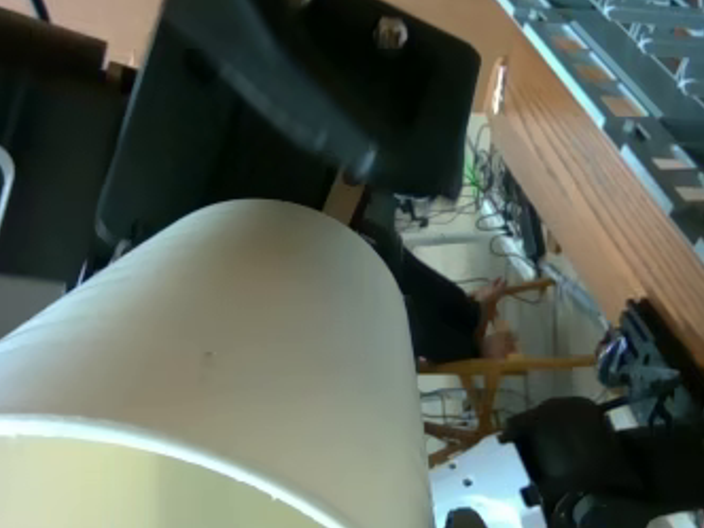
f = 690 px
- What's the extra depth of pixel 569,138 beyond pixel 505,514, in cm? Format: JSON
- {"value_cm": 27.5}
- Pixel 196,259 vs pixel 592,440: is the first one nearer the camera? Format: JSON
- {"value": true}
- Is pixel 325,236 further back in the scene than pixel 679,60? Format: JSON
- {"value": false}
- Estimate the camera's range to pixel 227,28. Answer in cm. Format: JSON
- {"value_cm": 12.1}
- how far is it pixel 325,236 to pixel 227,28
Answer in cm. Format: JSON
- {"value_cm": 4.0}
